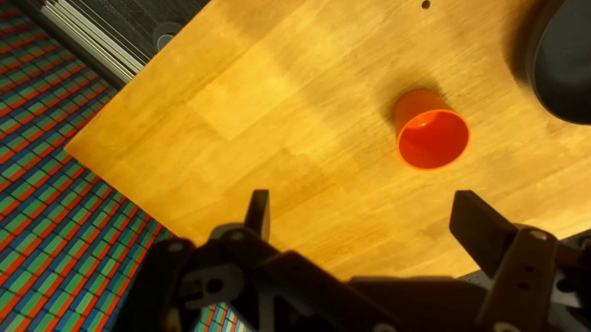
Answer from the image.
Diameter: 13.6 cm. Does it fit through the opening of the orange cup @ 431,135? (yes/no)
No
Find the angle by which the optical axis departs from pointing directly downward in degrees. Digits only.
34
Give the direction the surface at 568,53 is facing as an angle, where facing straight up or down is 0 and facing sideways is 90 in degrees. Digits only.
6
